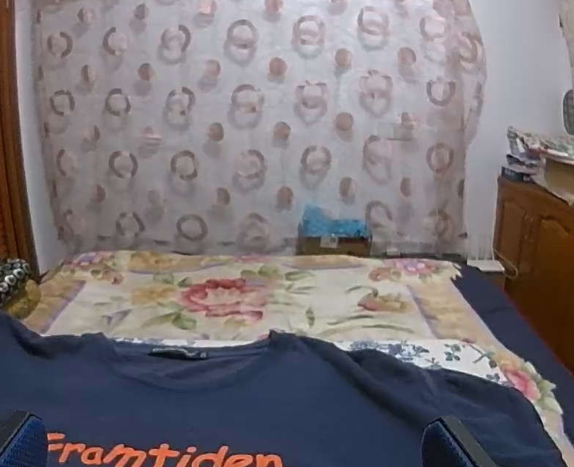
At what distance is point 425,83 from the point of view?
2068mm

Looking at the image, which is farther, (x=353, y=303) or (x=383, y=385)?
(x=353, y=303)

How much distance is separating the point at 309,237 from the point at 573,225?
3.886 feet

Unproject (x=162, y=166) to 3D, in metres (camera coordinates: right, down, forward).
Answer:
(-0.616, -0.345, 2.206)

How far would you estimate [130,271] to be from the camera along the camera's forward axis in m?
1.459

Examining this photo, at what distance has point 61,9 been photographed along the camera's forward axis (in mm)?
1980

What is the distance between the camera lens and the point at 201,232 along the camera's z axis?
89.78 inches

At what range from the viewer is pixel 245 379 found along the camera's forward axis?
39.5 cm

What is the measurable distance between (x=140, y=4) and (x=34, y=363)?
212.1 centimetres

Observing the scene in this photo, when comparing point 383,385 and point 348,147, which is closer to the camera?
point 383,385

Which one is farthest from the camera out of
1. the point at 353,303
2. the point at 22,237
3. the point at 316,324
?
the point at 22,237

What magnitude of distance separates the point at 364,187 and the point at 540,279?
0.957 m

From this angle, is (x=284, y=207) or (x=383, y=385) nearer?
(x=383, y=385)

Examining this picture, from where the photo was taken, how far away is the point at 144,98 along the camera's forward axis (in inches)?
83.55

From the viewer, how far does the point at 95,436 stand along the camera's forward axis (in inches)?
12.06

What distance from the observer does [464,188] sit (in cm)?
222.1

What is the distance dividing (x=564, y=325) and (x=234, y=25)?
1.983 m

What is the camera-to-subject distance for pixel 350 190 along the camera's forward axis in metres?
2.229

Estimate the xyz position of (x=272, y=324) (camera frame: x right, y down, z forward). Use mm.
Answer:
(-36, 227, 1118)

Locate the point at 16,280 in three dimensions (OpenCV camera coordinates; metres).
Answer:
(-0.328, 0.051, 0.480)

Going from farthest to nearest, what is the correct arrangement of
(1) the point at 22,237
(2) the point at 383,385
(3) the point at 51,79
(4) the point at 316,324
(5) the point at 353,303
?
(3) the point at 51,79, (1) the point at 22,237, (5) the point at 353,303, (4) the point at 316,324, (2) the point at 383,385

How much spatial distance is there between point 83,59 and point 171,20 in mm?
500

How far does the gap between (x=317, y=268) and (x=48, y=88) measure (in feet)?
5.626
